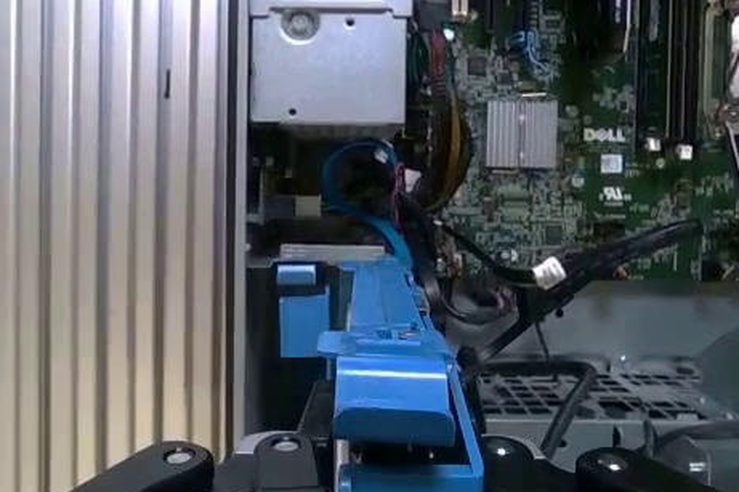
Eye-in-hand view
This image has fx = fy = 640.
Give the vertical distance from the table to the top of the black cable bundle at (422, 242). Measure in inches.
4.5 in
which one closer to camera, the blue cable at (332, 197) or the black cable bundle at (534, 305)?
The black cable bundle
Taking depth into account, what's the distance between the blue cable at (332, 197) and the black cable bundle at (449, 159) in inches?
2.5 in
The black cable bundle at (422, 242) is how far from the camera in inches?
13.0 in
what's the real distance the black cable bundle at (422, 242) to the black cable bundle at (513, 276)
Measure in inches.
2.2 in
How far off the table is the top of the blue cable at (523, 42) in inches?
1.3 in
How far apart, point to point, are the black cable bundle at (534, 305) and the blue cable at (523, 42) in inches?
8.2 in
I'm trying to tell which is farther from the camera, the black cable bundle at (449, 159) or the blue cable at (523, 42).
The blue cable
